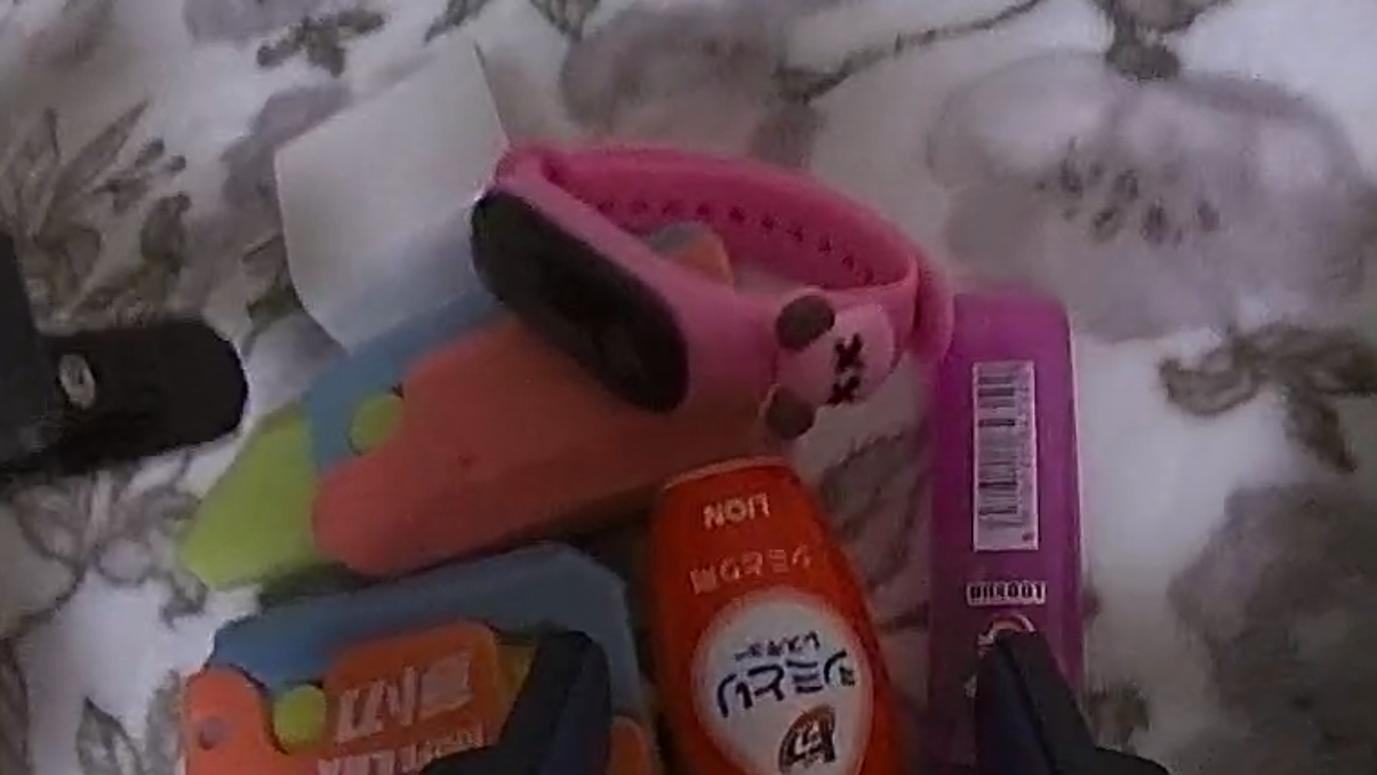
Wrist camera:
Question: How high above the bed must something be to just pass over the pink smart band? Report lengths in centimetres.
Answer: 3.8 cm.

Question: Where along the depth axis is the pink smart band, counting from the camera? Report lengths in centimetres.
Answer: 14.1 cm.

